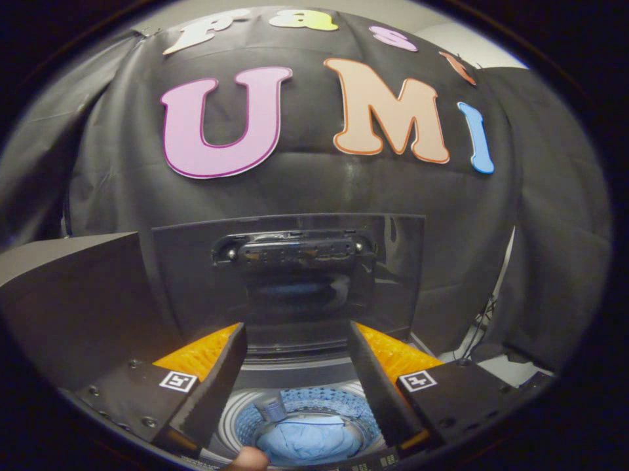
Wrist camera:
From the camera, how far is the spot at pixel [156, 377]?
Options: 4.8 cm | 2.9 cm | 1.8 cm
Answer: 4.8 cm
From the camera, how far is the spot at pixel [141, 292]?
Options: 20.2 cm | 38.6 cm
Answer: 20.2 cm
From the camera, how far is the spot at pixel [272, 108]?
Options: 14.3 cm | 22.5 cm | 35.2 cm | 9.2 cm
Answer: 35.2 cm
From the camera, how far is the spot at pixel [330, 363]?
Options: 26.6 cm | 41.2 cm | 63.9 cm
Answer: 26.6 cm
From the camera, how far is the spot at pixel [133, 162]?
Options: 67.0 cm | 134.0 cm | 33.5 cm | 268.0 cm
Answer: 33.5 cm
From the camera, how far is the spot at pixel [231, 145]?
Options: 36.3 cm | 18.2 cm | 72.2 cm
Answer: 36.3 cm
